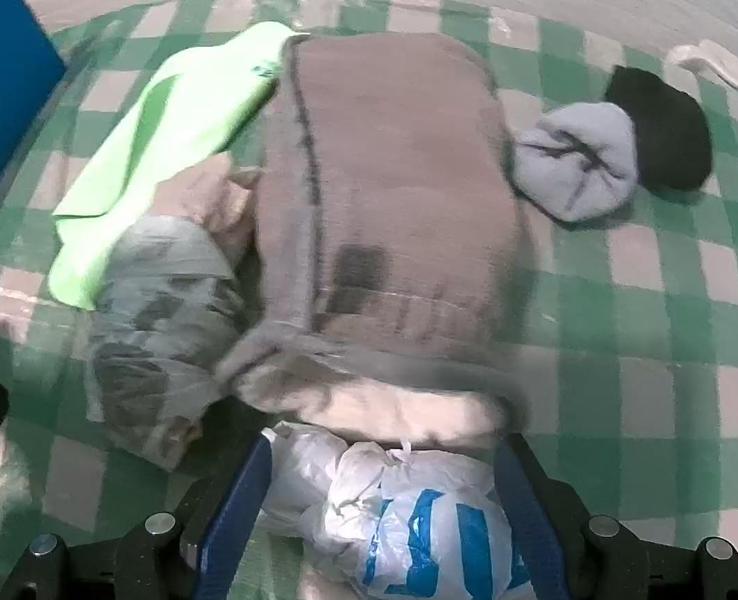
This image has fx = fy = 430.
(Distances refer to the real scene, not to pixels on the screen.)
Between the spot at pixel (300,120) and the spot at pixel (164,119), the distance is 8.9 cm.
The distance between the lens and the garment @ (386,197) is 14.2 cm.
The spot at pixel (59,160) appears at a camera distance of 18.4 cm.
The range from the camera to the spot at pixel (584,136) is 15.3 cm.
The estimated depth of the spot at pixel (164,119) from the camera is 19.8 cm.
